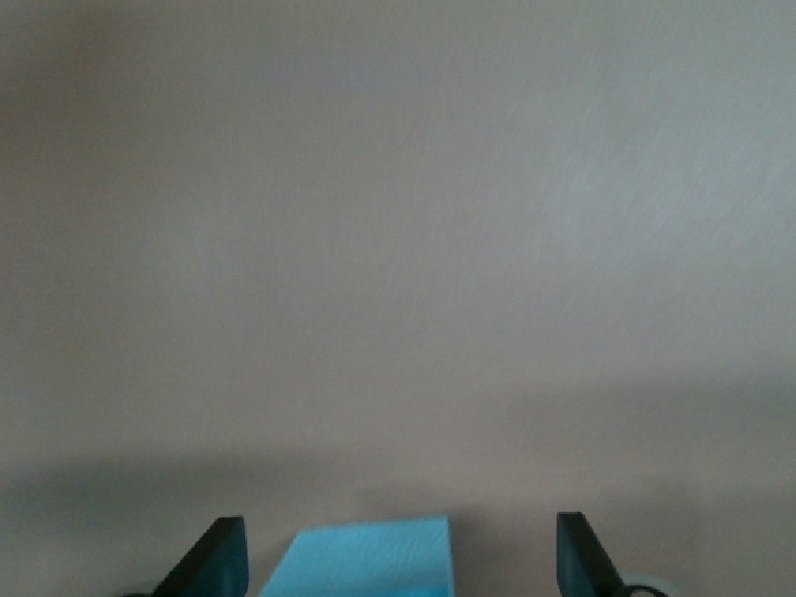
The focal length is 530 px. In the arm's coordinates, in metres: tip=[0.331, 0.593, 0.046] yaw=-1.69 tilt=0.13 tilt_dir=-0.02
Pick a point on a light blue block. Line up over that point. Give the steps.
Light blue block: at (357, 590)
Spot straight below the gripper: (413, 477)
Error right in the image ≈ -0.014 m
Error up in the image ≈ -0.018 m
Image right, in the arm's axes = (cos(yaw), sin(yaw)) = (cos(-1.69), sin(-1.69)) = (-0.119, -0.993)
Image up, in the arm's axes = (-sin(yaw), cos(yaw)) = (0.993, -0.119)
Move = error right × image right + error up × image up = -0.014 × (-0.119, -0.993) + (-0.018) × (0.993, -0.119) = (-0.016, 0.016) m
Goal = tip + move = (0.331, 0.593) + (-0.016, 0.016) = (0.315, 0.609) m
Distance to move = √((-0.016)² + 0.016²) = 0.023 m
Already lined up (within 0.02 m)? 0.023 ≥ 0.02, so no
